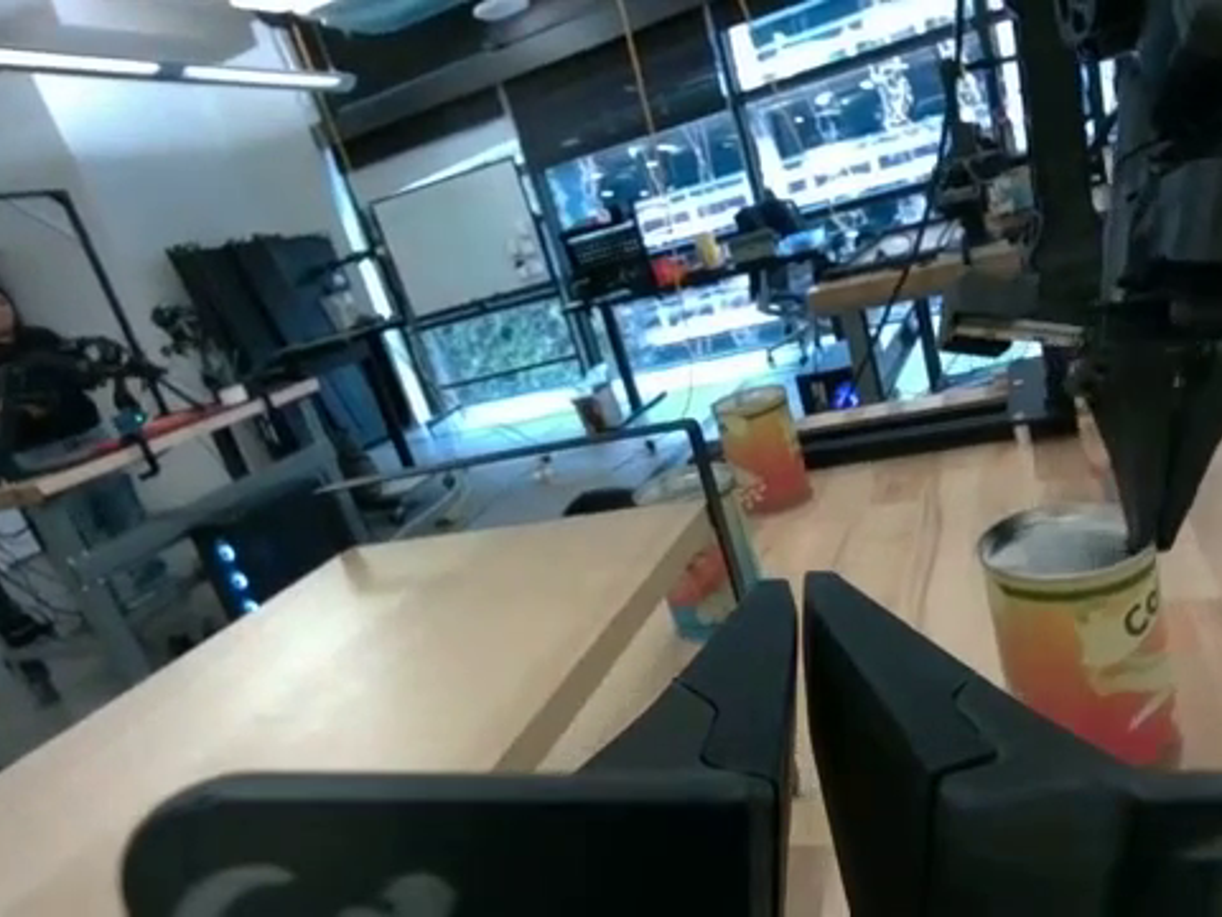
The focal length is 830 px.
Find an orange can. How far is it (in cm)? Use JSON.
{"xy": [749, 411], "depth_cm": 68.7}
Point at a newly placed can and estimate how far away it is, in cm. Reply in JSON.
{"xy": [1078, 620], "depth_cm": 30.9}
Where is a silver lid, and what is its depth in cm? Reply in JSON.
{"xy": [1050, 543], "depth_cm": 34.2}
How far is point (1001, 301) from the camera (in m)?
0.33
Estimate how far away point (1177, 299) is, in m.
0.31
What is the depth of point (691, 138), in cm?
442.7
